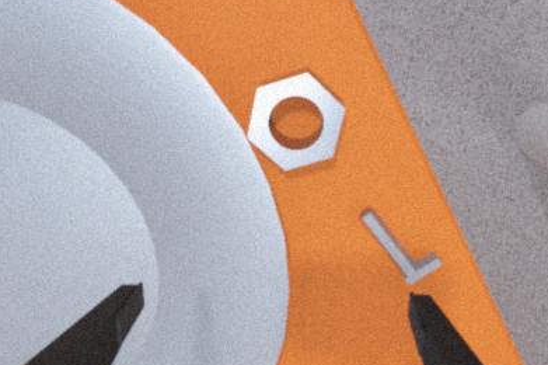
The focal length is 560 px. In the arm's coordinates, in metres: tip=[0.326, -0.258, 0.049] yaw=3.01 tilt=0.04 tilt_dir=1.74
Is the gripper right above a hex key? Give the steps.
Hex key: pixel (397, 249)
Spot straight below the gripper: (287, 196)
Error right in the picture ≈ 0.046 m
Error up in the picture ≈ -0.019 m
Picture right, in the arm's axes = (cos(yaw), sin(yaw)) = (cos(3.01), sin(3.01)) = (-0.991, 0.131)
Picture up, in the arm's axes = (-sin(yaw), cos(yaw)) = (-0.131, -0.991)
Move = error right × picture right + error up × picture up = 0.046 × (-0.991, 0.131) + (-0.019) × (-0.131, -0.991) = (-0.043, 0.025) m
New position = tip + move = (0.326, -0.258) + (-0.043, 0.025) = (0.283, -0.233) m
Length of the move = √((-0.043)² + 0.025²) = 0.050 m
Lined up (within 0.02 m)? 0.050 ≥ 0.02, so no
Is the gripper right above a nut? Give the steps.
Nut: pixel (283, 143)
Spot straight below the gripper: (287, 196)
Error right in the picture ≈ -0.001 m
Error up in the picture ≈ 0.026 m
Picture right, in the arm's axes = (cos(yaw), sin(yaw)) = (cos(3.01), sin(3.01)) = (-0.991, 0.131)
Picture up, in the arm's axes = (-sin(yaw), cos(yaw)) = (-0.131, -0.991)
Move = error right × picture right + error up × picture up = -0.001 × (-0.991, 0.131) + 0.026 × (-0.131, -0.991) = (-0.002, -0.026) m
New position = tip + move = (0.326, -0.258) + (-0.002, -0.026) = (0.324, -0.284) m
Length of the move = √((-0.002)² + (-0.026)²) = 0.026 m
Lined up (within 0.02 m)? 0.026 ≥ 0.02, so no
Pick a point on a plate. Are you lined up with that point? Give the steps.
Plate: pixel (14, 214)
Spot straight below the gripper: (287, 196)
Error right in the picture ≈ -0.113 m
Error up in the picture ≈ -0.009 m
Picture right, in the arm's axes = (cos(yaw), sin(yaw)) = (cos(3.01), sin(3.01)) = (-0.991, 0.131)
Picture up, in the arm's axes = (-sin(yaw), cos(yaw)) = (-0.131, -0.991)
Move = error right × picture right + error up × picture up = -0.113 × (-0.991, 0.131) + (-0.009) × (-0.131, -0.991) = (0.113, -0.006) m
New position = tip + move = (0.326, -0.258) + (0.113, -0.006) = (0.439, -0.264) m
Length of the move = √(0.113² + (-0.006)²) = 0.113 m
Lined up (within 0.02 m)? 0.113 ≥ 0.02, so no
